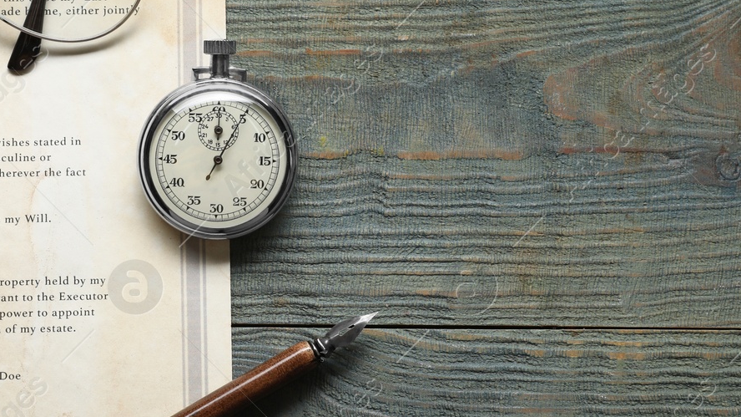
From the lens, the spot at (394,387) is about 35.6 cm away.
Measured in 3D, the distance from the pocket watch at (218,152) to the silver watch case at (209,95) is 1.9 cm.
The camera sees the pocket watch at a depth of 34.8 cm.
